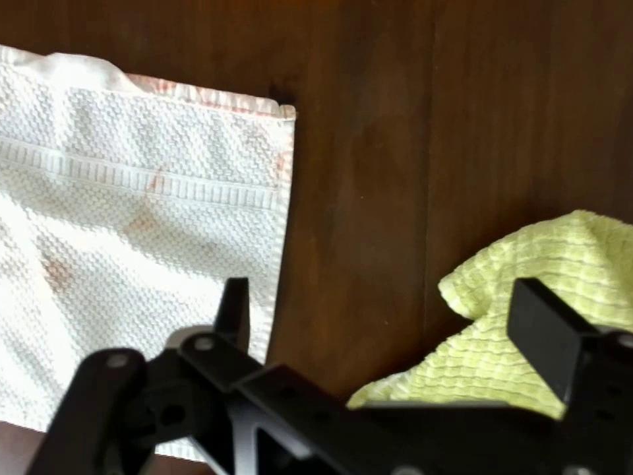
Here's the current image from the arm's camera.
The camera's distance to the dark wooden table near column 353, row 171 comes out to 32.8 centimetres.
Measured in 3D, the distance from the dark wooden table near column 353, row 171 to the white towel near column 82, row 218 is 18.9 centimetres.
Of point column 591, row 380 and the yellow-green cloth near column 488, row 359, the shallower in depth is point column 591, row 380.
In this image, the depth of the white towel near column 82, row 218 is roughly 32.8 centimetres.
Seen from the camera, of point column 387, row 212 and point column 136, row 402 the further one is point column 387, row 212.
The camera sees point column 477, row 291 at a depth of 30.8 centimetres.
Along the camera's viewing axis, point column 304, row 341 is 34.9 centimetres out.
